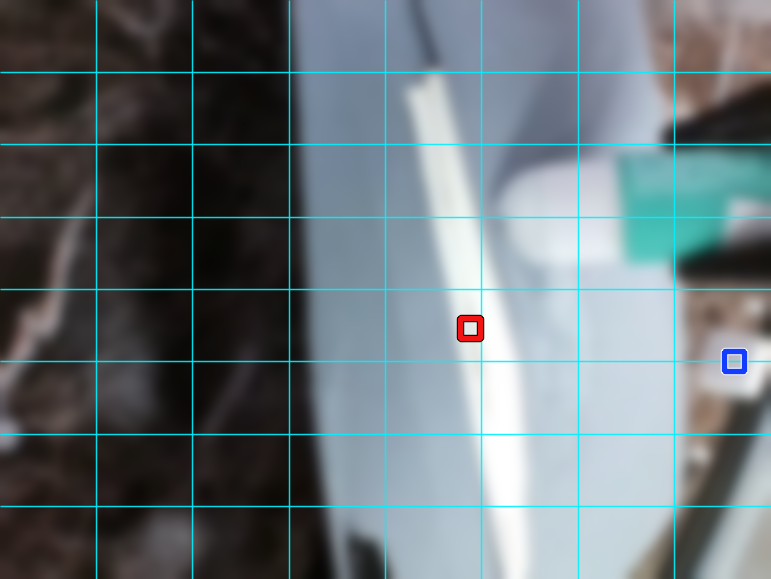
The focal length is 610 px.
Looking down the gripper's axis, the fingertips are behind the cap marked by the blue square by 3.5 in.
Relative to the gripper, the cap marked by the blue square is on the right.
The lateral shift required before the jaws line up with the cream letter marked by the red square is 1.0 in right.
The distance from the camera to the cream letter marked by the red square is 4.6 in.
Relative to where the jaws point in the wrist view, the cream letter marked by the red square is 0.9 in up.
